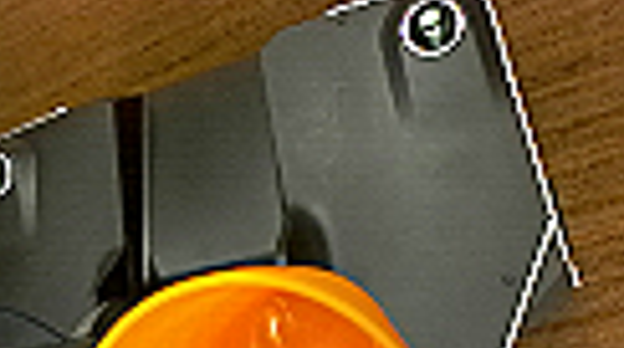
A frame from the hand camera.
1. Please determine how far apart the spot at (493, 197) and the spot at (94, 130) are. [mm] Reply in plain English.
The real-world distance between the spot at (493, 197) and the spot at (94, 130) is approximately 451 millimeters.
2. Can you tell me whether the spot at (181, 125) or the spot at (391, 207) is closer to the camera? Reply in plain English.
Between the spot at (181, 125) and the spot at (391, 207), the one that comes first in depth is the spot at (391, 207).
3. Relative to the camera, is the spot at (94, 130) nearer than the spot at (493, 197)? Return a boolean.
false
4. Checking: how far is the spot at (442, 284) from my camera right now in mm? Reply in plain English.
The distance from the camera to the spot at (442, 284) comes out to 382 millimeters.
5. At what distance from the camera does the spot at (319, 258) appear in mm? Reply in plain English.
Along the camera's viewing axis, the spot at (319, 258) is 424 millimeters out.
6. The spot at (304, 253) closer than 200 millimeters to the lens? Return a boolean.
false
